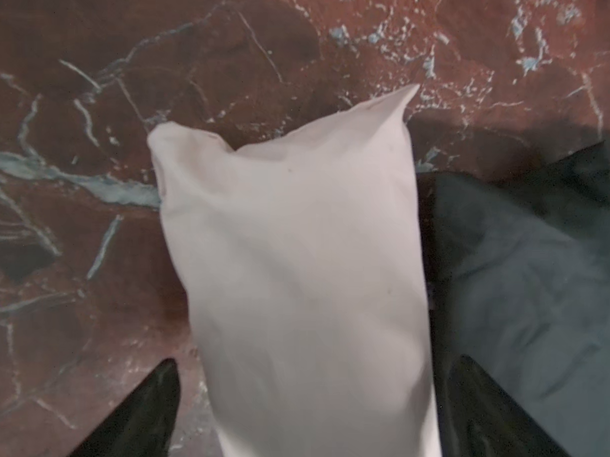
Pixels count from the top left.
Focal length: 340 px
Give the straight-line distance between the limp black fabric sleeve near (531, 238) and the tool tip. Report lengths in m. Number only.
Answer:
0.074
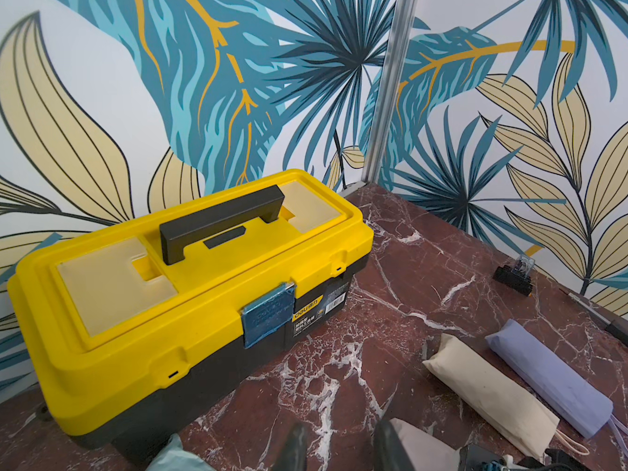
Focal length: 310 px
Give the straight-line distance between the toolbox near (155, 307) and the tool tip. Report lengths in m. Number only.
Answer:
0.233
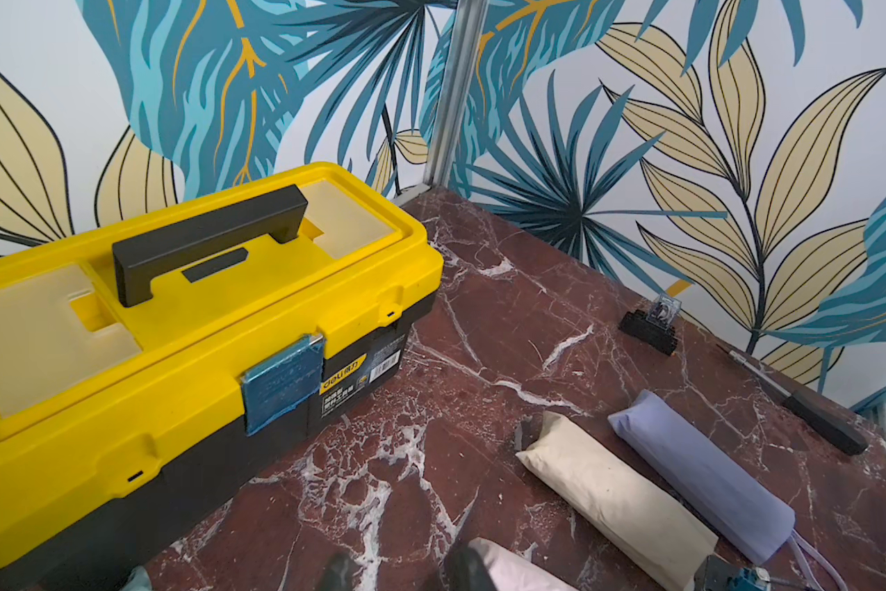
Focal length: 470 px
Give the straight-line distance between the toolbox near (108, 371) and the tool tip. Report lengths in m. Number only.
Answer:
0.230
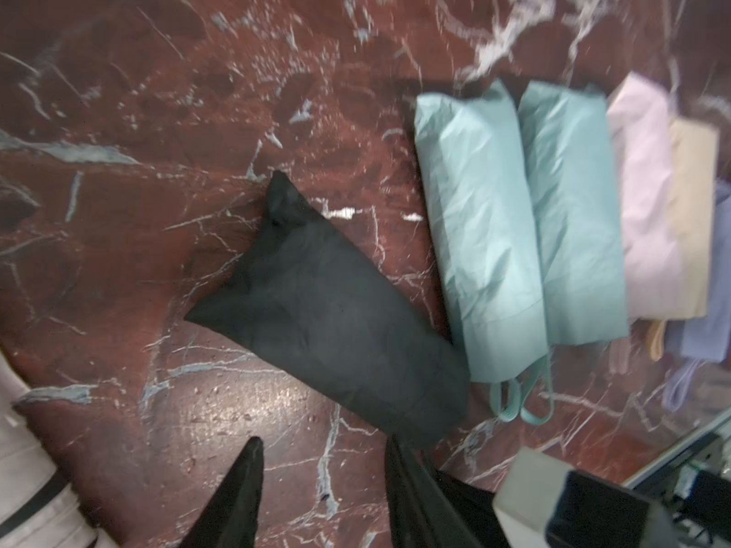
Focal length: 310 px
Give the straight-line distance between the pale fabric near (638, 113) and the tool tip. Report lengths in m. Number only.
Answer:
0.309
